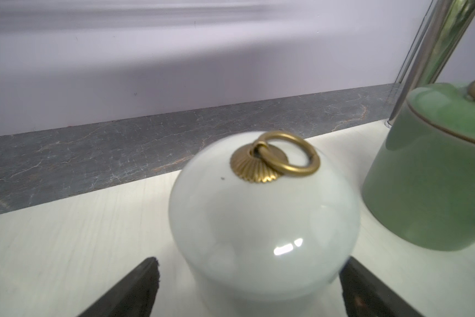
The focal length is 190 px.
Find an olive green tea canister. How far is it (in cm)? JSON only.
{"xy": [433, 189], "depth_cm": 10.8}
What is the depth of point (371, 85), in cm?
56.0
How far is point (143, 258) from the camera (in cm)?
13.1
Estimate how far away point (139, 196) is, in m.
0.172
